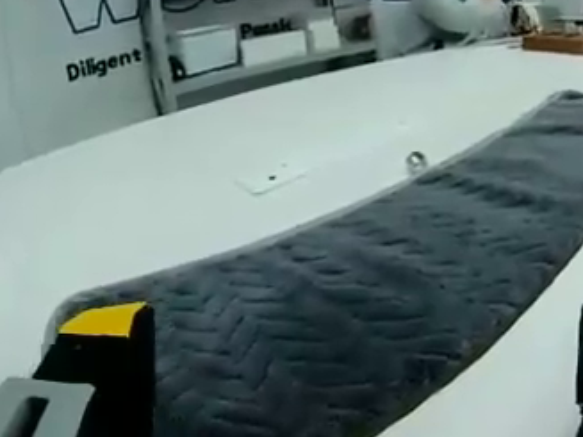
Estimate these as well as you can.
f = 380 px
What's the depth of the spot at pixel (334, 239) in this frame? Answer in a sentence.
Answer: The estimated depth of the spot at pixel (334, 239) from the camera is 0.282 m.
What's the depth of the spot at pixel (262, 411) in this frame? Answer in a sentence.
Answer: The estimated depth of the spot at pixel (262, 411) from the camera is 0.160 m.
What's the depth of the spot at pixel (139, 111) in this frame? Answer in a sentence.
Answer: The estimated depth of the spot at pixel (139, 111) from the camera is 2.383 m.
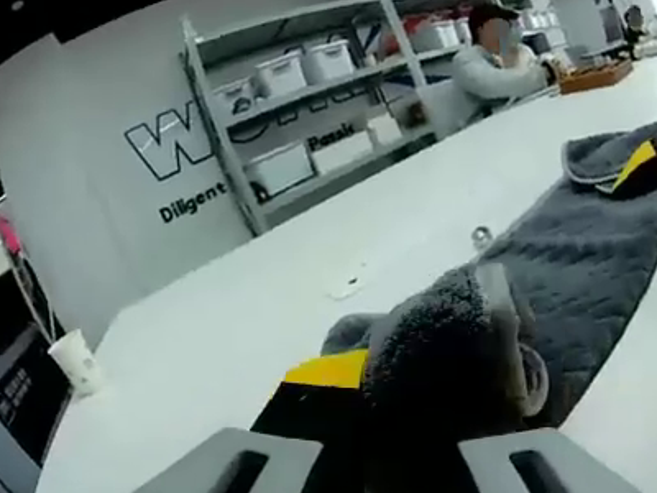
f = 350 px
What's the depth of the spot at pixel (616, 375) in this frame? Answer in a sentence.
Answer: The estimated depth of the spot at pixel (616, 375) from the camera is 0.129 m.
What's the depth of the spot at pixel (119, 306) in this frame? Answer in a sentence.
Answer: The estimated depth of the spot at pixel (119, 306) from the camera is 2.202 m.
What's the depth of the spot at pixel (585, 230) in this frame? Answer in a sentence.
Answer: The estimated depth of the spot at pixel (585, 230) from the camera is 0.250 m.
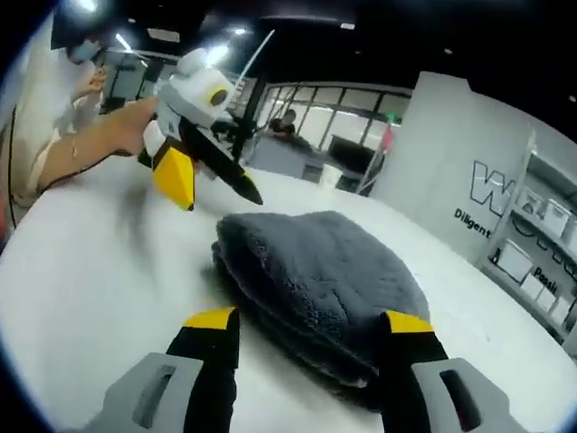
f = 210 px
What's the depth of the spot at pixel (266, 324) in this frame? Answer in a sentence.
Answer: The estimated depth of the spot at pixel (266, 324) from the camera is 0.145 m.
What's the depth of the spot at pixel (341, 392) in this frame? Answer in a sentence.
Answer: The estimated depth of the spot at pixel (341, 392) from the camera is 0.108 m.
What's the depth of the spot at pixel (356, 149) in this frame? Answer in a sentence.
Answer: The estimated depth of the spot at pixel (356, 149) from the camera is 3.389 m.
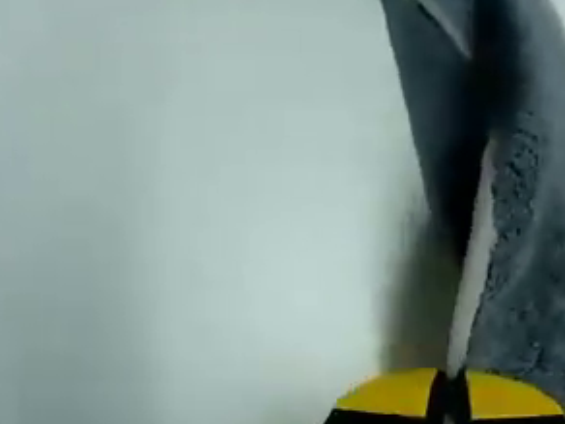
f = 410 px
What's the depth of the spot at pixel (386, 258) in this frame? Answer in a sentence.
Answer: The estimated depth of the spot at pixel (386, 258) from the camera is 0.151 m.
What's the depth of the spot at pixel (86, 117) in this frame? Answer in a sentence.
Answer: The estimated depth of the spot at pixel (86, 117) from the camera is 0.153 m.
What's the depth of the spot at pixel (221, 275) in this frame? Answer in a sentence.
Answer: The estimated depth of the spot at pixel (221, 275) from the camera is 0.138 m.
